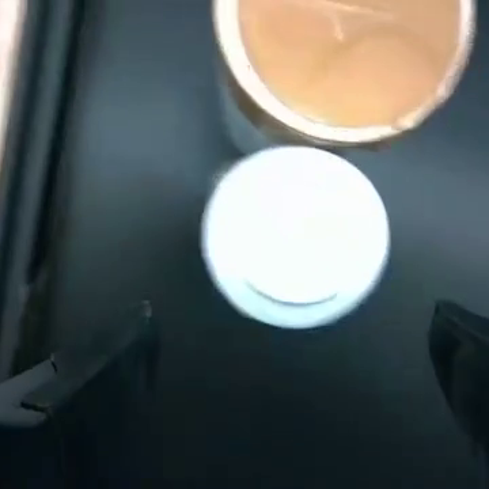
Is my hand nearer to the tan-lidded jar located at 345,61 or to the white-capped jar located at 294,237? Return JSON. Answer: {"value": "white-capped jar"}
